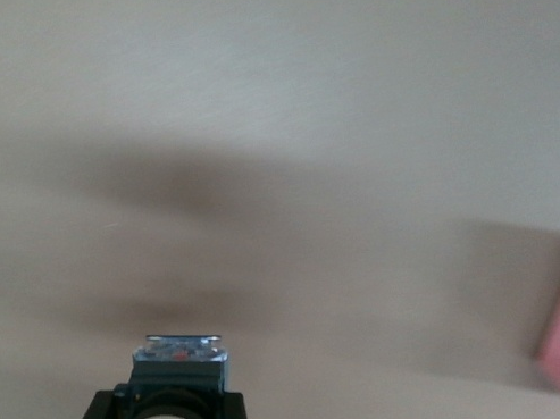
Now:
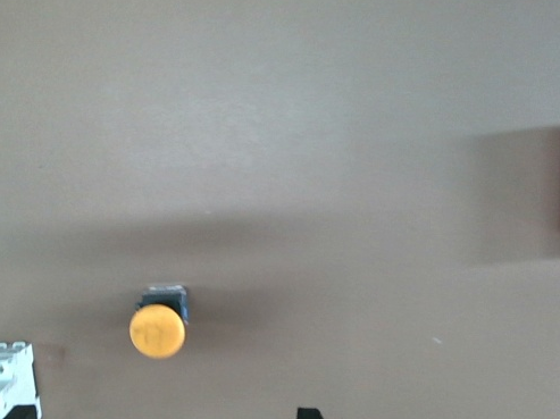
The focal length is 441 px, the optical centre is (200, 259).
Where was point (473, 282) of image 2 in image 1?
[415, 389]
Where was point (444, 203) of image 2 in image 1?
[411, 291]
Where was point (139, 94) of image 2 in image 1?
[50, 40]
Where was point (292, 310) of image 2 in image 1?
hidden
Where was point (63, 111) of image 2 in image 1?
out of view
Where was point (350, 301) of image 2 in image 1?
[264, 376]
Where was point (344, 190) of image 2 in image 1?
[294, 242]
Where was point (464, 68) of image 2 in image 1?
[489, 129]
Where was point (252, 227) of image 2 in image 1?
[165, 258]
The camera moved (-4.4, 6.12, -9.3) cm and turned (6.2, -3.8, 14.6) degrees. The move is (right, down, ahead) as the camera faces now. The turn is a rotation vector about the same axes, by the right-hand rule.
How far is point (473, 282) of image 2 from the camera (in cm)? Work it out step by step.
In image 1: (415, 389)
Lens distortion: small
Without the rotation = (415, 389) rotated by (-6.2, 3.8, -14.6) degrees = (494, 381)
Parallax in y = 381 - 282 = 99 px
Pixels from centre = 381 - 259 = 122 px
Depth = (focal length × move down - pixels from centre × move ahead) / parallax = (441 × 6.12 - 122 × (-9.3)) / 99 = (2698.92 - (-1134.6)) / 99 = 3833.52 / 99 = 38.7 cm
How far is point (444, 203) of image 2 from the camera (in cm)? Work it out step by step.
In image 1: (411, 291)
Lens distortion: small
Without the rotation = (411, 291) rotated by (-6.2, 3.8, -14.6) degrees = (457, 280)
Parallax in y = 280 - 203 = 77 px
Pixels from centre = 280 - 259 = 21 px
Depth = (focal length × move down - pixels from centre × move ahead) / parallax = (441 × 6.12 - 21 × (-9.3)) / 77 = (2698.92 - (-195.3)) / 77 = 2894.22 / 77 = 37.6 cm
